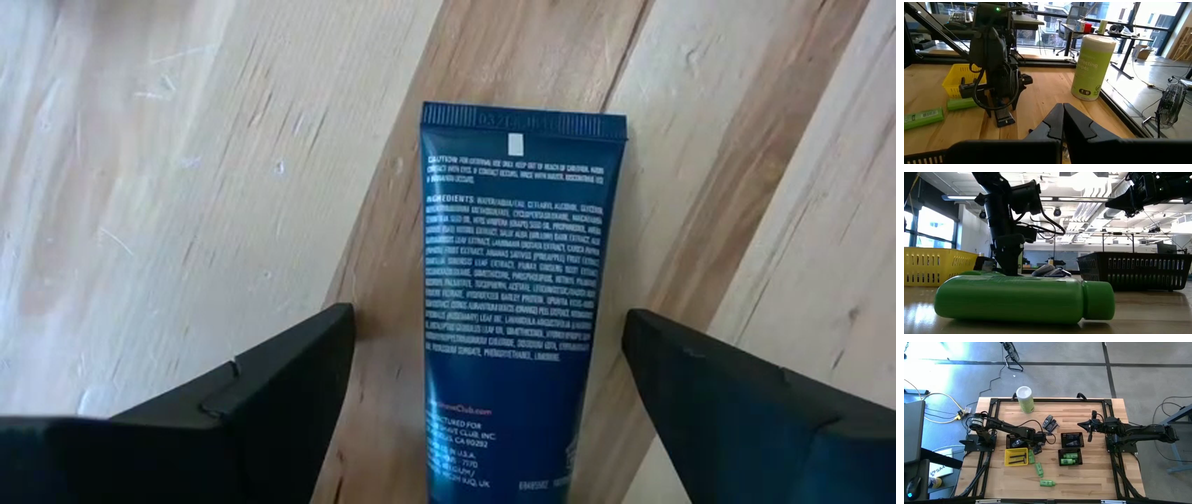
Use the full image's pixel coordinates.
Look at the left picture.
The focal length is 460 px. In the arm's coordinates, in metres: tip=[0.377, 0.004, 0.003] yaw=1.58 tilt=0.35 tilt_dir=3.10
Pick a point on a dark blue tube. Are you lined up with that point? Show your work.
Dark blue tube: at (520, 266)
Going straight down, the gripper lands at: (492, 334)
Offset right in the picture ≈ 0.004 m
Offset up in the picture ≈ 0.017 m
Picture right, in the arm's axes = (cos(yaw), sin(yaw)) = (cos(1.58), sin(1.58)) = (-0.009, 1.000)
Picture up, in the arm's axes = (-sin(yaw), cos(yaw)) = (-1.000, -0.009)
Move = offset right × picture right + offset up × picture up = 0.004 × (-0.009, 1.000) + 0.017 × (-1.000, -0.009) = (-0.017, 0.004) m
Goal = tip + move = (0.377, 0.004) + (-0.017, 0.004) = (0.360, 0.008) m
Distance to move = √((-0.017)² + 0.004²) = 0.017 m
Lined up (within 0.02 m)? 0.017 < 0.02, so yes
